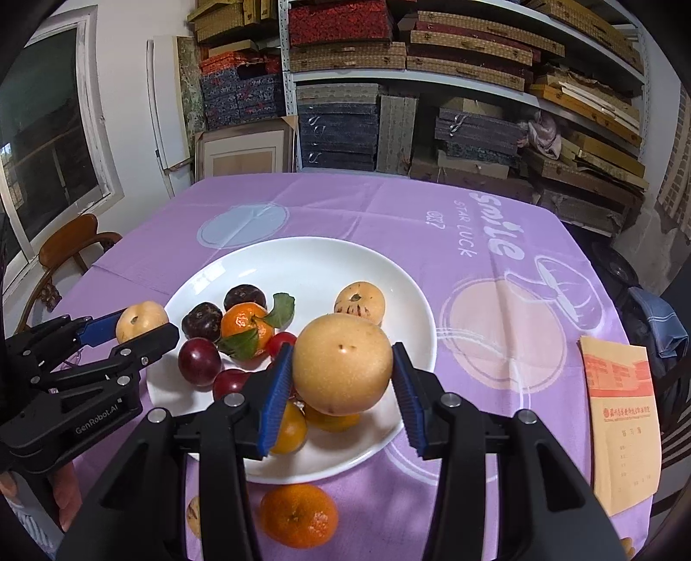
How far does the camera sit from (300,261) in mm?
303

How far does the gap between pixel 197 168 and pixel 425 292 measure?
5.002 feet

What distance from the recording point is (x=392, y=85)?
994 mm

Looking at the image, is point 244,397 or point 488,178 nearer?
point 244,397

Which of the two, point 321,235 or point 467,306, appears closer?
point 467,306

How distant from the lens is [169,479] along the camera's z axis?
42 millimetres

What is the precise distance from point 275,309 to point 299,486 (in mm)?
141

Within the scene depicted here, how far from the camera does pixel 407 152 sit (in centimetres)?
113.3

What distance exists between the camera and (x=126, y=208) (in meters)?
0.985

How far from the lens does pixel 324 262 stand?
29.9 cm

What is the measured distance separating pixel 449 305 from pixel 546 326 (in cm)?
12.8

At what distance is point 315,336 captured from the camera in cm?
10.6

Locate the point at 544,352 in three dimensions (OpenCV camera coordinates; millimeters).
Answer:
(214, 72, 213)

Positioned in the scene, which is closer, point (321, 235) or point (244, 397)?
point (244, 397)

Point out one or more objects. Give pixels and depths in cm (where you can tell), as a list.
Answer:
- brown envelope (622, 419)
- striped fruit (193, 516)
- purple tablecloth (432, 207): 44.8 cm
- round yellow pear (343, 363): 9.7 cm

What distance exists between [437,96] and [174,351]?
1.383 metres

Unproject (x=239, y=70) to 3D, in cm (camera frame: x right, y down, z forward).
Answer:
(-57.9, -122.1, 105.2)

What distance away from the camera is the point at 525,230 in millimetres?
395
